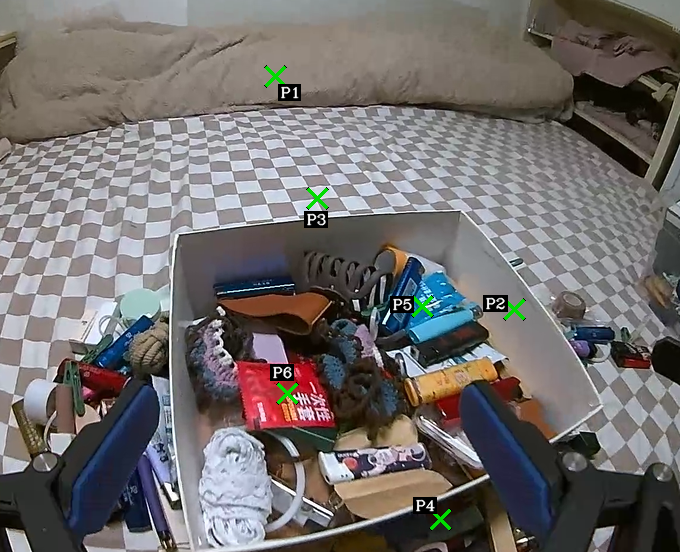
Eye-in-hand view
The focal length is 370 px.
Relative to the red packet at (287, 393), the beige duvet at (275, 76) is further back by 24 in.
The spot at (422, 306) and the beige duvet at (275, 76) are 31 in apart.
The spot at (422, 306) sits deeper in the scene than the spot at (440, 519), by 4 in.
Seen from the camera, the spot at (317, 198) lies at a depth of 23 in.
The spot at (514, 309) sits 13 in from the camera.
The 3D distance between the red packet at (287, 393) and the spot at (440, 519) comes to 7 in.
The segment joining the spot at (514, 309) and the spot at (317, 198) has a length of 14 in.
